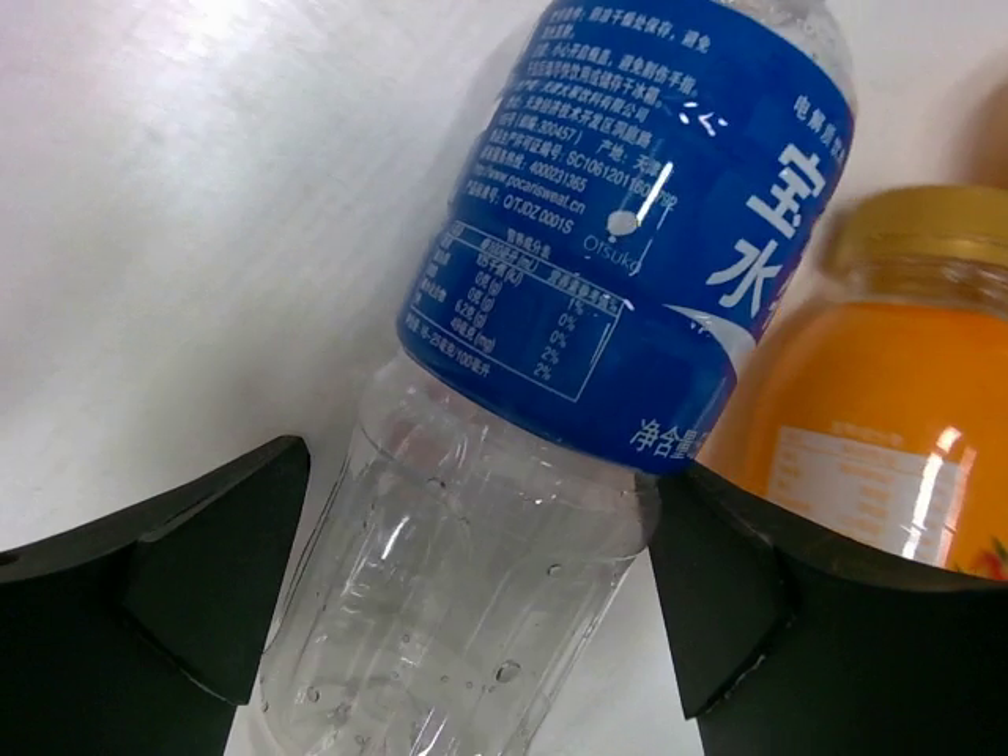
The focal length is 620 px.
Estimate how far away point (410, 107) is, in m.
0.13
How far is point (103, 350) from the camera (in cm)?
13.1
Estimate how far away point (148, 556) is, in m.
0.08
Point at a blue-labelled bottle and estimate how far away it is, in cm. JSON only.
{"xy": [649, 180], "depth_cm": 9.4}
